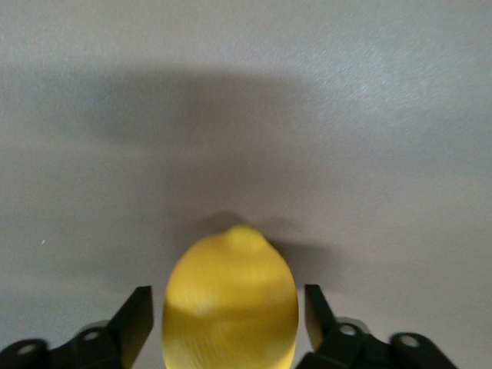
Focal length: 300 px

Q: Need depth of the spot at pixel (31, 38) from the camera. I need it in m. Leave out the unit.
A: 0.142
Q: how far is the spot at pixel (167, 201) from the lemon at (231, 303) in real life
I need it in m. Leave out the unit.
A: 0.069
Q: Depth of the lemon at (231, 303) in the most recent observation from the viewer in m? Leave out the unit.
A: 0.121
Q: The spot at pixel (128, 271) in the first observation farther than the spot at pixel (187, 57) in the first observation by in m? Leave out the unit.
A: 0.037
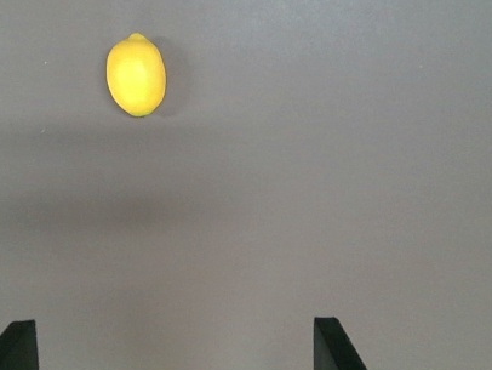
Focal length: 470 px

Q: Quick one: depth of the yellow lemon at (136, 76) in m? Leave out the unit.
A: 0.489
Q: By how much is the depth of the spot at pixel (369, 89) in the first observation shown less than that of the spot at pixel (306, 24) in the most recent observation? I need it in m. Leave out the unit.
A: 0.399
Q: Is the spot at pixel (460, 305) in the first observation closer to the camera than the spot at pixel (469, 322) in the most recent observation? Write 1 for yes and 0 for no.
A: 1
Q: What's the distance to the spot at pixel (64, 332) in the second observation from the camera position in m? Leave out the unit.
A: 0.630
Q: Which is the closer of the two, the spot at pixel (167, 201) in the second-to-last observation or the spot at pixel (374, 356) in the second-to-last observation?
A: spot at pixel (374, 356) in the second-to-last observation
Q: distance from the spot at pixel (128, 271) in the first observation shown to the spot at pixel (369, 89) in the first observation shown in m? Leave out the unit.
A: 0.167
